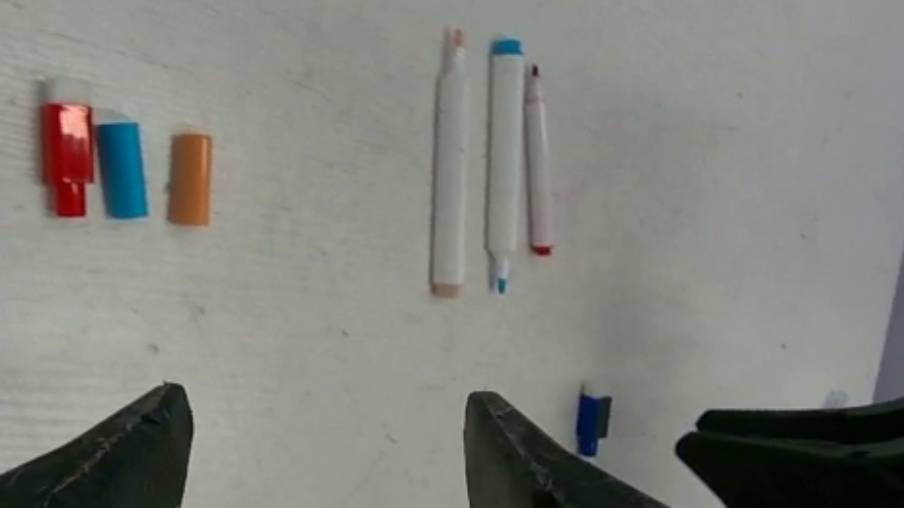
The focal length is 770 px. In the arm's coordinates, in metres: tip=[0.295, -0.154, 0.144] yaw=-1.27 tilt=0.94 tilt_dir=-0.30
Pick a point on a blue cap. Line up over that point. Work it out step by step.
Blue cap: pixel (121, 158)
Going straight down, the gripper lands at: (92, 322)
Gap right in the image ≈ 0.008 m
Gap up in the image ≈ 0.053 m
Image right, in the arm's axes = (cos(yaw), sin(yaw)) = (cos(-1.27), sin(-1.27)) = (0.296, -0.955)
Image up, in the arm's axes = (-sin(yaw), cos(yaw)) = (0.955, 0.296)
Move = gap right * image right + gap up * image up = 0.008 * (0.296, -0.955) + 0.053 * (0.955, 0.296) = (0.053, 0.008) m
Goal = tip + move = (0.295, -0.154) + (0.053, 0.008) = (0.348, -0.146) m
Length of the move = sqrt(0.053^2 + 0.008^2) = 0.054 m
Lined up before the move (within 0.02 m)? 0.054 >= 0.02, so no
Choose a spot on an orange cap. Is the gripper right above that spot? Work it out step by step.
Orange cap: pixel (191, 148)
Going straight down, the gripper lands at: (92, 322)
Gap right in the image ≈ 0.032 m
Gap up in the image ≈ 0.057 m
Image right, in the arm's axes = (cos(yaw), sin(yaw)) = (cos(-1.27), sin(-1.27)) = (0.296, -0.955)
Image up, in the arm's axes = (-sin(yaw), cos(yaw)) = (0.955, 0.296)
Move = gap right * image right + gap up * image up = 0.032 * (0.296, -0.955) + 0.057 * (0.955, 0.296) = (0.064, -0.014) m
Goal = tip + move = (0.295, -0.154) + (0.064, -0.014) = (0.359, -0.168) m
Length of the move = sqrt(0.064^2 + (-0.014)^2) = 0.066 m
Lined up (within 0.02 m)? 0.066 >= 0.02, so no
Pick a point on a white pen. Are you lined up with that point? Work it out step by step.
White pen: pixel (454, 84)
Going straight down, the gripper lands at: (92, 322)
Gap right in the image ≈ 0.150 m
Gap up in the image ≈ 0.088 m
Image right, in the arm's axes = (cos(yaw), sin(yaw)) = (cos(-1.27), sin(-1.27)) = (0.296, -0.955)
Image up, in the arm's axes = (-sin(yaw), cos(yaw)) = (0.955, 0.296)
Move = gap right * image right + gap up * image up = 0.150 * (0.296, -0.955) + 0.088 * (0.955, 0.296) = (0.128, -0.117) m
Goal = tip + move = (0.295, -0.154) + (0.128, -0.117) = (0.423, -0.271) m
Length of the move = sqrt(0.128^2 + (-0.117)^2) = 0.173 m
Lined up (within 0.02 m)? 0.173 >= 0.02, so no
